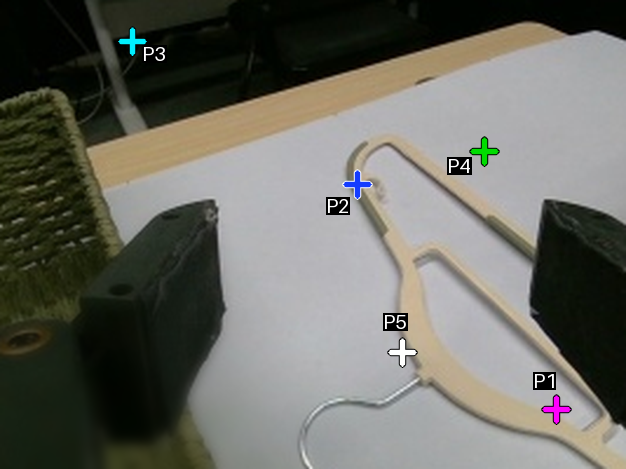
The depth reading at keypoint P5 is 29.7 cm.
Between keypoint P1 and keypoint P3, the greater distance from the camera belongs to keypoint P3.
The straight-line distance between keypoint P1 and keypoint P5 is 8.9 cm.
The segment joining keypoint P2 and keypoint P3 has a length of 173.9 cm.
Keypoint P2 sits 40.6 cm from the camera.
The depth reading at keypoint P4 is 43.9 cm.
